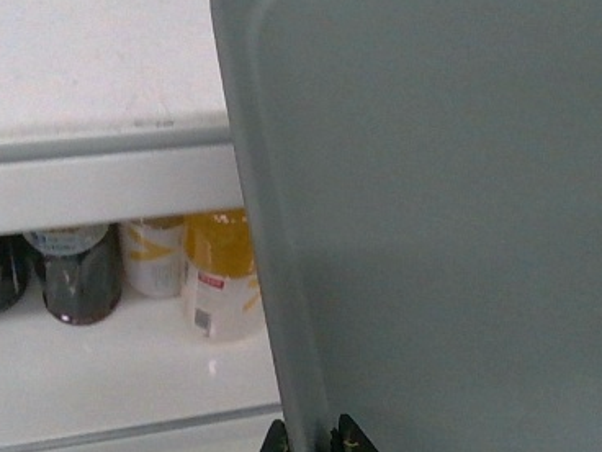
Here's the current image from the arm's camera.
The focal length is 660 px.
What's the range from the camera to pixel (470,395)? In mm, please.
approximately 105 millimeters

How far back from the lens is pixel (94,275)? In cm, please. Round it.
approximately 48 centimeters

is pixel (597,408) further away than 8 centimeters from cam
yes

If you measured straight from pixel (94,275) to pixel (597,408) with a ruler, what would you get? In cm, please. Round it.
approximately 42 centimeters

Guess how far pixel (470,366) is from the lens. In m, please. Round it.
approximately 0.11 meters

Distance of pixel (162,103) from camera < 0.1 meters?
no

